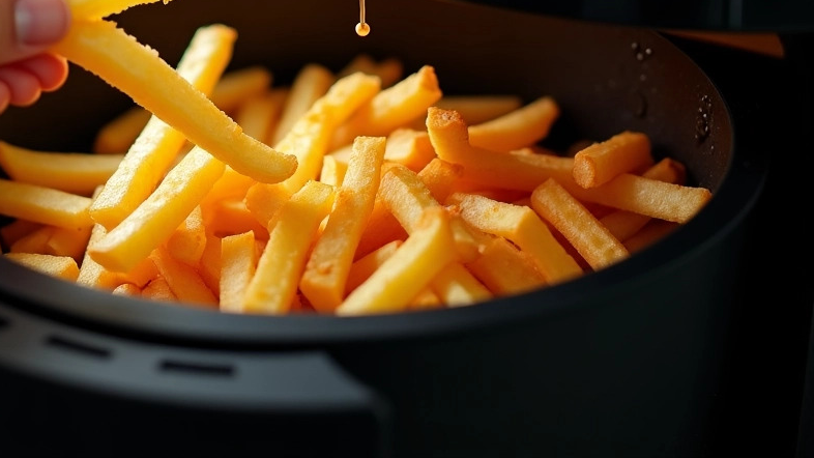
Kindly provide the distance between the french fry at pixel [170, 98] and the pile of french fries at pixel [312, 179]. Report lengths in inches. Roughly 2.9 inches.
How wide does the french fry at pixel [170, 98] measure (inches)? Roughly 0.5 inches.
